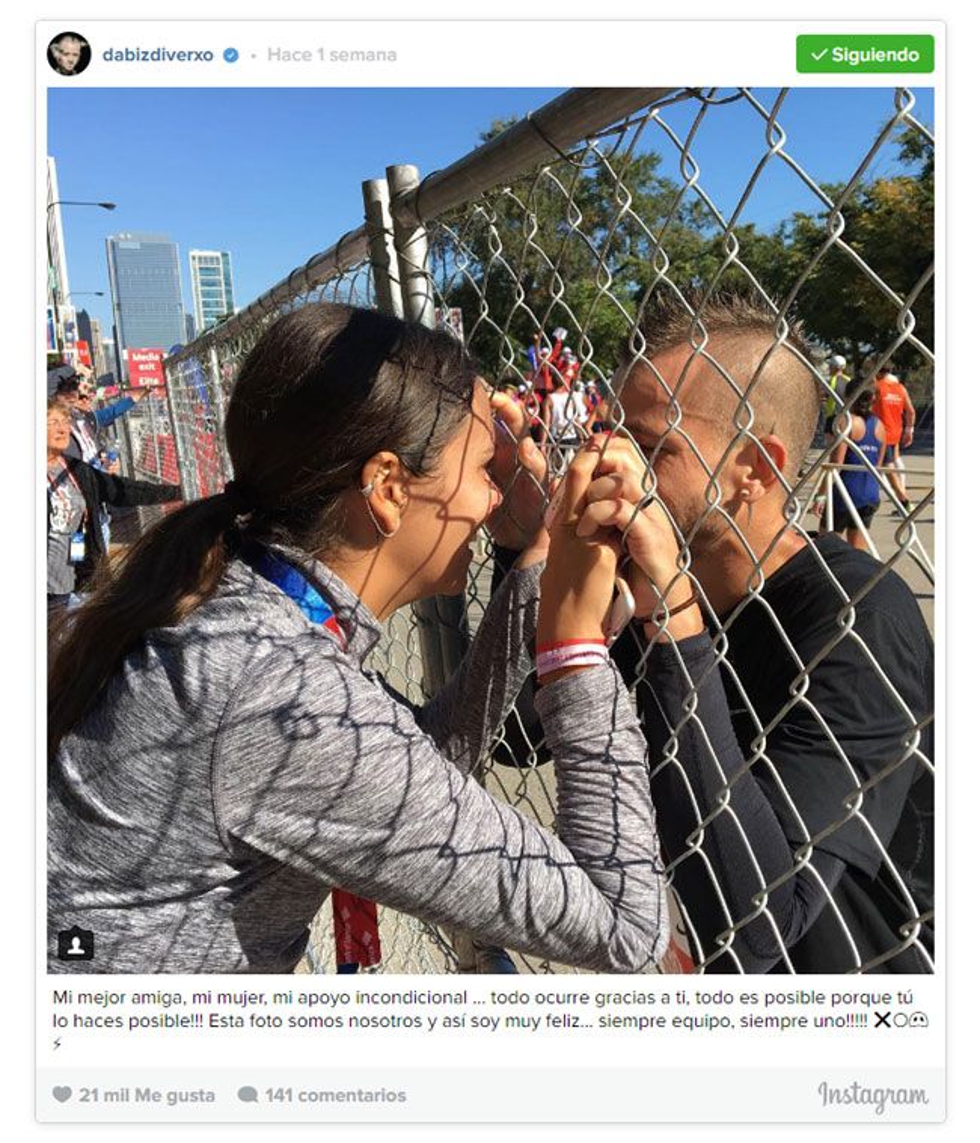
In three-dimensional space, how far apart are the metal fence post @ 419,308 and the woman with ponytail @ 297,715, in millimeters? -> 704 mm.
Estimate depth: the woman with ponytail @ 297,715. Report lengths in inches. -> 43.3 in.
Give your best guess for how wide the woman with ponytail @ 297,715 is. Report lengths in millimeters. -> 497 mm.
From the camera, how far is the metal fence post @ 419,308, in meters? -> 1.658 m.
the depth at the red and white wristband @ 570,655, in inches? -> 46.6 in.
